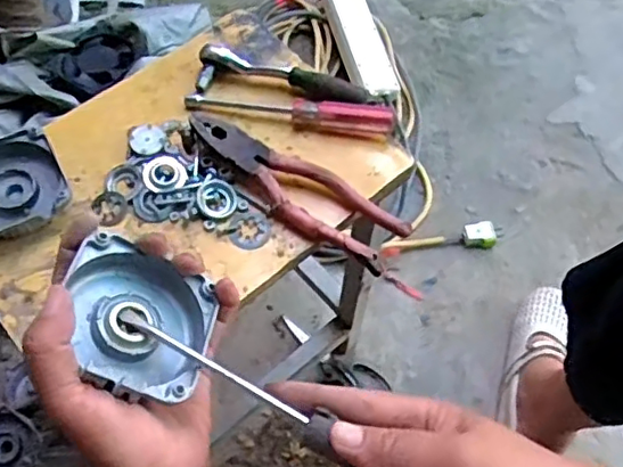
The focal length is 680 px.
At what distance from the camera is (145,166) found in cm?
54.0

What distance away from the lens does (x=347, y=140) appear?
22.31 inches

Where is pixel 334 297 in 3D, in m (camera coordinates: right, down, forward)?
(0.028, 0.079, 0.830)

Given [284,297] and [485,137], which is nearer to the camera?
[284,297]

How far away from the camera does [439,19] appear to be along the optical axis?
4.099 feet

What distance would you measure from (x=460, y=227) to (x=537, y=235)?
4.47 inches

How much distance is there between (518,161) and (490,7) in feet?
1.078

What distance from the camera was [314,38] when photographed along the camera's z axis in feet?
3.847

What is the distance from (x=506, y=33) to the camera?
121.9 centimetres

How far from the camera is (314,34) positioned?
1174mm

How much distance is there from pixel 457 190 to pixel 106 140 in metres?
0.653

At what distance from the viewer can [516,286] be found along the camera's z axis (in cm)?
100.2

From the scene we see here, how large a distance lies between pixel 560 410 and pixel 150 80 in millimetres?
567

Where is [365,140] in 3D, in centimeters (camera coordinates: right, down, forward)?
(4.4, -7.7, 56.5)

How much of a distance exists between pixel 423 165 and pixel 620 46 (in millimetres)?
439

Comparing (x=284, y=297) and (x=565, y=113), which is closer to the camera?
(x=284, y=297)

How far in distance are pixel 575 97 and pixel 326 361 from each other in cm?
62.5

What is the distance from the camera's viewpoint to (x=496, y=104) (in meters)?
1.203

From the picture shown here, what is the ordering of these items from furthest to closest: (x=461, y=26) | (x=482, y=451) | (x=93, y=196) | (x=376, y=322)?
(x=461, y=26) > (x=376, y=322) > (x=93, y=196) > (x=482, y=451)

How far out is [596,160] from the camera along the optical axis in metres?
1.098

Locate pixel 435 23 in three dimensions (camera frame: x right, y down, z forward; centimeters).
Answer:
(22.6, -38.3, 123.8)

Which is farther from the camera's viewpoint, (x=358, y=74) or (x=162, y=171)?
(x=358, y=74)

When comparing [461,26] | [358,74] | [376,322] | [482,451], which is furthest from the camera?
[461,26]
